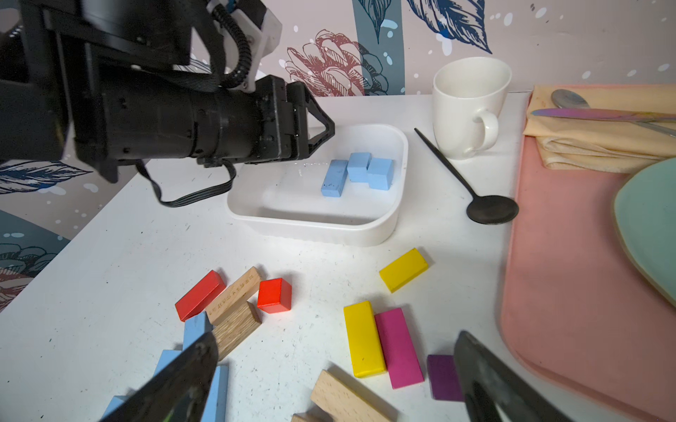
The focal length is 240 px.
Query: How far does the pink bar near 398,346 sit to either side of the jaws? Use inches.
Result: Best guess: 2.3in right.
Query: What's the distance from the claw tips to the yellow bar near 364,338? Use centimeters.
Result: The gap is 14.6cm.
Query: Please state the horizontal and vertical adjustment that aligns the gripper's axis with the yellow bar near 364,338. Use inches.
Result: It's 1.0in right and 4.5in down.
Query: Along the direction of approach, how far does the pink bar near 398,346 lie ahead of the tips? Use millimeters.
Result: 83mm or so.
